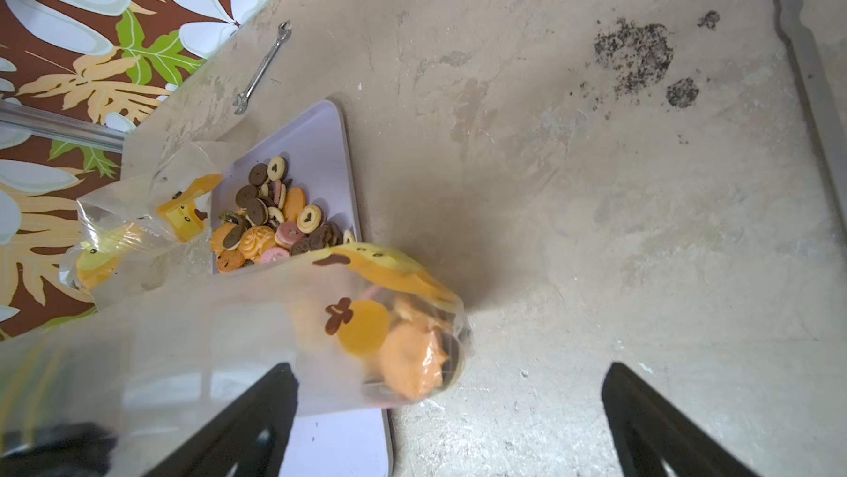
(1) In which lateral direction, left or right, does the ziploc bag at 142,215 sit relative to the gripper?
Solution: left
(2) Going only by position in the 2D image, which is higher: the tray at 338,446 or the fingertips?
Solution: The fingertips are higher in the 2D image.
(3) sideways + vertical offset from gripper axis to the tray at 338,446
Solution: Move the gripper 10.8 cm left and 25.0 cm down.
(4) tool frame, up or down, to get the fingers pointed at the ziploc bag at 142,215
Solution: Move the gripper down.
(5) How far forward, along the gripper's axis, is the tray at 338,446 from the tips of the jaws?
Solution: I'd say 11.4 cm.
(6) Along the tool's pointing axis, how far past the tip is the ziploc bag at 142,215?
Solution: I'd say 24.5 cm.
